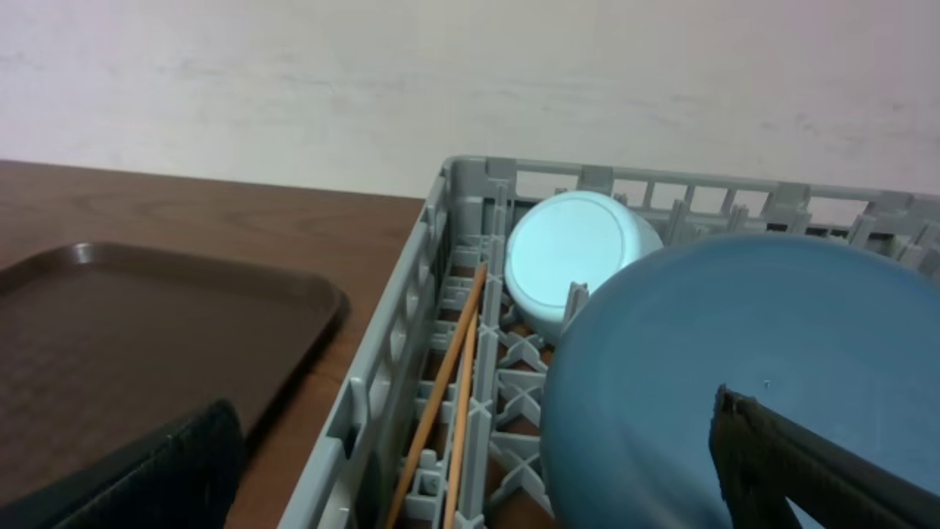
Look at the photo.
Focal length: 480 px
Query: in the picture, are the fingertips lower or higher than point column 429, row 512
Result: Higher
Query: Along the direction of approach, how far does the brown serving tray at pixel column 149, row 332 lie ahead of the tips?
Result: 23.9 cm
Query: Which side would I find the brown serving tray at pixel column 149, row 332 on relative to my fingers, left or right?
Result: Left
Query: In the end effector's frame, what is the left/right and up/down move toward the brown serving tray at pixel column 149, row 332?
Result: Left: 24.8 cm / down: 13.2 cm
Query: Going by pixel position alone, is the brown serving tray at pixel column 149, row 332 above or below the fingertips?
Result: Above
